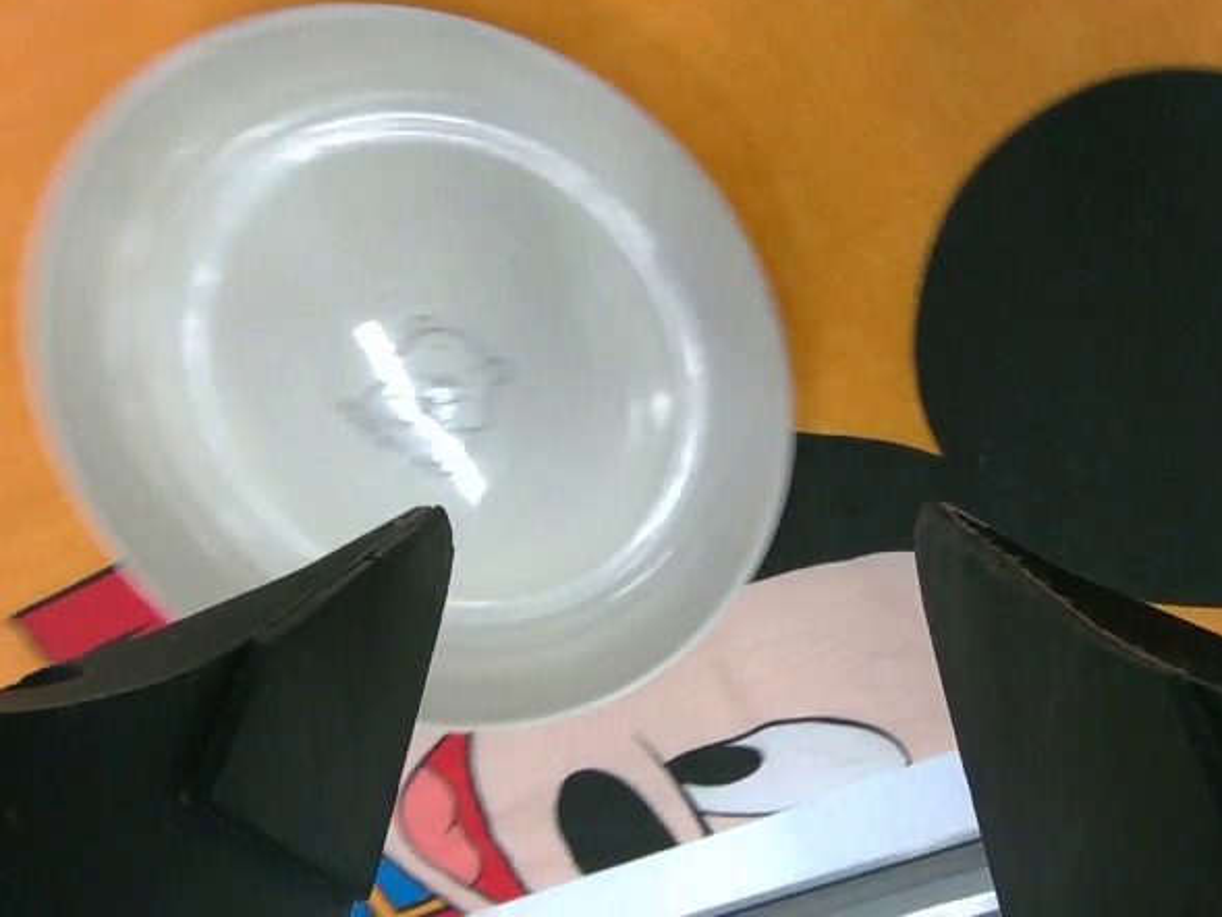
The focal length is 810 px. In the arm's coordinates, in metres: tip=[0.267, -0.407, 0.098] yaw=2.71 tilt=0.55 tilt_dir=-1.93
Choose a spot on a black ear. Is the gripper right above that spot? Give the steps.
Black ear: pixel (1123, 324)
Going straight down, the gripper lands at: (694, 403)
Error right in the image: about 0.113 m
Error up in the image: about 0.020 m
Image right, in the arm's axes = (cos(yaw), sin(yaw)) = (cos(2.71), sin(2.71)) = (-0.908, 0.418)
Image up, in the arm's axes = (-sin(yaw), cos(yaw)) = (-0.418, -0.908)
Move = error right * image right + error up * image up = 0.113 * (-0.908, 0.418) + 0.020 * (-0.418, -0.908) = (-0.111, 0.029) m
Goal = tip + move = (0.267, -0.407) + (-0.111, 0.029) = (0.156, -0.378) m
Length of the move = sqrt((-0.111)^2 + 0.029^2) = 0.115 m
Lined up (within 0.02 m)? 0.115 >= 0.02, so no
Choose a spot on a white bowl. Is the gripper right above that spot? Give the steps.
White bowl: pixel (370, 262)
Going straight down, the gripper lands at: (694, 403)
Error right in the image: about -0.087 m
Error up in the image: about 0.037 m
Image right, in the arm's axes = (cos(yaw), sin(yaw)) = (cos(2.71), sin(2.71)) = (-0.908, 0.418)
Image up, in the arm's axes = (-sin(yaw), cos(yaw)) = (-0.418, -0.908)
Move = error right * image right + error up * image up = -0.087 * (-0.908, 0.418) + 0.037 * (-0.418, -0.908) = (0.064, -0.070) m
Goal = tip + move = (0.267, -0.407) + (0.064, -0.070) = (0.331, -0.477) m
Length of the move = sqrt(0.064^2 + (-0.070)^2) = 0.095 m
Lined up (within 0.02 m)? 0.095 >= 0.02, so no
